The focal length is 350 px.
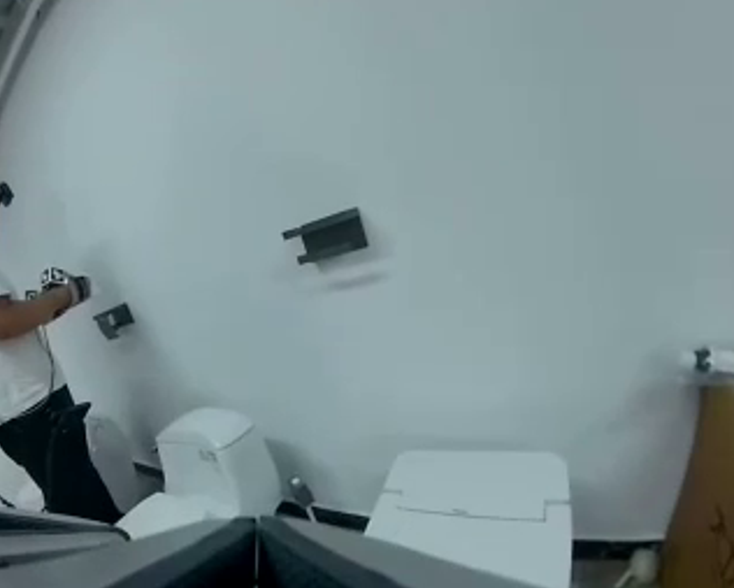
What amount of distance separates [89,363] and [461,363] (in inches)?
78.00

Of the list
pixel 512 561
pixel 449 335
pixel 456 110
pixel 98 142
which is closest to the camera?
pixel 512 561

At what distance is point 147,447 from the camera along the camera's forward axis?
160.8 cm

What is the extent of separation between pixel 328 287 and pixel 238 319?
35.5cm

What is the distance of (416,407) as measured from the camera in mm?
943

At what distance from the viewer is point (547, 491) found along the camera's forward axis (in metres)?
0.641

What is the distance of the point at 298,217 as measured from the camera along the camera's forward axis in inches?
35.55

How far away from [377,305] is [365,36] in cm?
62.1

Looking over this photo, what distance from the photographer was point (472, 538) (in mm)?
580

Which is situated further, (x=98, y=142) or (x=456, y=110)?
(x=98, y=142)

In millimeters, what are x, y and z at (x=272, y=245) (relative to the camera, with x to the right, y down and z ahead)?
(-254, -140, 952)

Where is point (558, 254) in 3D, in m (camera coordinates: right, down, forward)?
(0.397, -0.087, 0.736)

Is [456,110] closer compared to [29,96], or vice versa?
[456,110]

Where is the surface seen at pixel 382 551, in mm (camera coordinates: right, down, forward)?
(8, 66, 79)

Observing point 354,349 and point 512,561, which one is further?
point 354,349

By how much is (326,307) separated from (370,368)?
0.205 meters

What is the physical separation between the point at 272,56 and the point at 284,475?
137.9 centimetres

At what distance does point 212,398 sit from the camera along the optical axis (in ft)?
4.064

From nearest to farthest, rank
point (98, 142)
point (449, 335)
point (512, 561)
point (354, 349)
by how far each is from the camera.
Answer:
point (512, 561)
point (449, 335)
point (354, 349)
point (98, 142)

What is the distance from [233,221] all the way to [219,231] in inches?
2.46

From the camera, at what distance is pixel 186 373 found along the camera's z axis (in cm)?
125.4

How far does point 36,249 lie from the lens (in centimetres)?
147.2

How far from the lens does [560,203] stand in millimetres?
709
